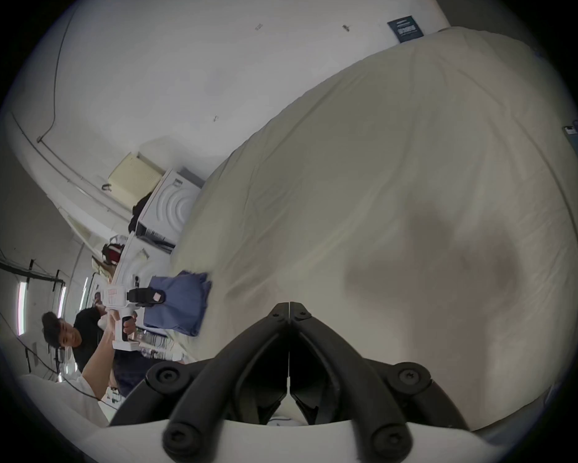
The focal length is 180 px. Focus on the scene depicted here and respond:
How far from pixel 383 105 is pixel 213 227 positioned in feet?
2.034

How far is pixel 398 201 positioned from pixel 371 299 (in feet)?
0.389

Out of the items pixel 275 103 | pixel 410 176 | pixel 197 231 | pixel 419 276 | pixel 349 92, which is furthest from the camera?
pixel 275 103

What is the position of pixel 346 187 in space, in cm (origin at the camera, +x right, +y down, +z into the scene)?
(8.7, -6.7, 25.0)

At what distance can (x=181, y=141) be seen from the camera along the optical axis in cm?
113.5

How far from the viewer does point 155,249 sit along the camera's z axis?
39.41 inches

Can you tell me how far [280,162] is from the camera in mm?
442

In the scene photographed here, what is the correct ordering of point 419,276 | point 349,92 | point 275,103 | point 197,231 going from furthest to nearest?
point 275,103 → point 197,231 → point 349,92 → point 419,276

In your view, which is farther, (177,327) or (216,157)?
(216,157)

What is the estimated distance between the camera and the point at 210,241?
54.4 cm

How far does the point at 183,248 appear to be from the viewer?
82.3cm

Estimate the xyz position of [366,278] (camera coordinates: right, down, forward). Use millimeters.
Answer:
(85, 51, 175)

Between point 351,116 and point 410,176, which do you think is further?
point 351,116

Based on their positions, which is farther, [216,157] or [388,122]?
[216,157]

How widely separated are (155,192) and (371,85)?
1464 mm

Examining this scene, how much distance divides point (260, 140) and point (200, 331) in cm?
76.3

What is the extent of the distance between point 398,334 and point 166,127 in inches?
65.76

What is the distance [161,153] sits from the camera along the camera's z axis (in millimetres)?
1234

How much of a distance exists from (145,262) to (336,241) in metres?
1.241

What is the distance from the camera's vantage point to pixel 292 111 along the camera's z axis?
63.6 centimetres

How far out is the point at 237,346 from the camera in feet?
0.205

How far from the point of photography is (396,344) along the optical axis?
12.3 cm

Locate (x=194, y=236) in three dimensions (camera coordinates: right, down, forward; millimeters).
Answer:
(-445, 23, 749)
